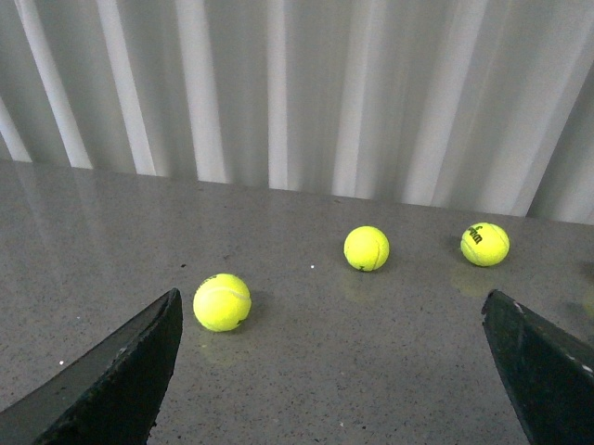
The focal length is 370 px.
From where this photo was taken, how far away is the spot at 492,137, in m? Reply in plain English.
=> In this image, the depth of the spot at 492,137 is roughly 0.673m.
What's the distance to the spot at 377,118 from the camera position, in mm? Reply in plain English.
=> In this image, the depth of the spot at 377,118 is roughly 675mm.
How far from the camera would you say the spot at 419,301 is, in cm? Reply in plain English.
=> Relative to the camera, the spot at 419,301 sits at a depth of 50.7cm.
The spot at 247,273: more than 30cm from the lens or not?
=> Yes.
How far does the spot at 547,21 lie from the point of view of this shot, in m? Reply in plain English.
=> The distance from the camera to the spot at 547,21 is 0.566m.
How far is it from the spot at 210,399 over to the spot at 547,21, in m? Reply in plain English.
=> The vector from the spot at 210,399 to the spot at 547,21 has a length of 0.709m.
